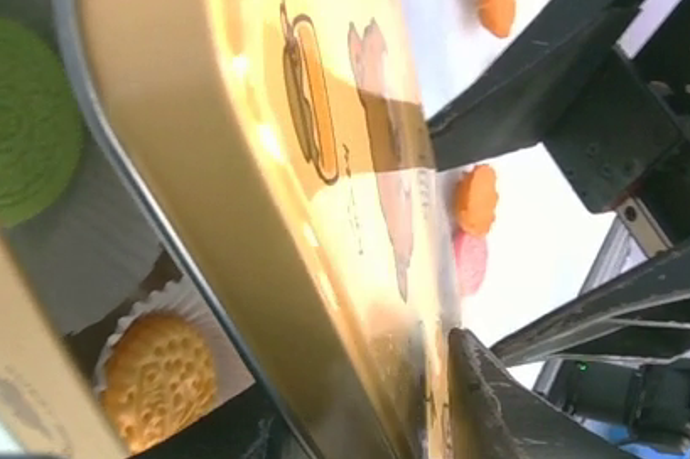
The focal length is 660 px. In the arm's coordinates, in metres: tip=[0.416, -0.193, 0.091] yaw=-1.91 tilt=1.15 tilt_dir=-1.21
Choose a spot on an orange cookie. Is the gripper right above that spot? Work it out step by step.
Orange cookie: at (157, 370)
Where the gripper would land: (178, 300)
Gap right in the picture ≈ -0.010 m
Gap up in the picture ≈ -0.017 m
Picture right, in the arm's axes = (cos(yaw), sin(yaw)) = (cos(-1.91), sin(-1.91)) = (-0.333, -0.943)
Picture up, in the arm's axes = (-sin(yaw), cos(yaw)) = (0.943, -0.333)
Move = gap right · picture right + gap up · picture up = -0.010 · (-0.333, -0.943) + (-0.017) · (0.943, -0.333) = (-0.013, 0.015) m
Target = tip + move = (0.416, -0.193) + (-0.013, 0.015) = (0.403, -0.178) m
Length of the move = √((-0.013)² + 0.015²) = 0.01985 m
Lined up (within 0.02 m)? 0.01985 < 0.02, so yes
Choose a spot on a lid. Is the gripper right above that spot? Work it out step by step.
Lid: at (231, 16)
Where the gripper would land: (178, 300)
Gap right in the picture ≈ -0.071 m (measured in the arm's xy plane; from this camera angle, the point appears right of the landing spot)
Gap up in the picture ≈ 0.062 m
Picture right, in the arm's axes = (cos(yaw), sin(yaw)) = (cos(-1.91), sin(-1.91)) = (-0.333, -0.943)
Picture up, in the arm's axes = (-sin(yaw), cos(yaw)) = (0.943, -0.333)
Move = gap right · picture right + gap up · picture up = -0.071 · (-0.333, -0.943) + 0.062 · (0.943, -0.333) = (0.082, 0.046) m
Target = tip + move = (0.416, -0.193) + (0.082, 0.046) = (0.498, -0.147) m
Length of the move = √(0.082² + 0.046²) = 0.094 m
Lined up (within 0.02 m)? 0.094 ≥ 0.02, so no
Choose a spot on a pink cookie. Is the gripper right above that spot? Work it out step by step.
Pink cookie: at (473, 252)
Where the gripper would land: (178, 300)
Gap right in the picture ≈ 0.238 m
Gap up in the picture ≈ -0.038 m (measured in the arm's xy plane; from this camera angle, the point appears above the landing spot)
Picture right, in the arm's axes = (cos(yaw), sin(yaw)) = (cos(-1.91), sin(-1.91)) = (-0.333, -0.943)
Picture up, in the arm's axes = (-sin(yaw), cos(yaw)) = (0.943, -0.333)
Move = gap right · picture right + gap up · picture up = 0.238 · (-0.333, -0.943) + (-0.038) · (0.943, -0.333) = (-0.115, -0.212) m
Target = tip + move = (0.416, -0.193) + (-0.115, -0.212) = (0.301, -0.405) m
Length of the move = √((-0.115)² + (-0.212)²) = 0.241 m
Lined up (within 0.02 m)? 0.241 ≥ 0.02, so no
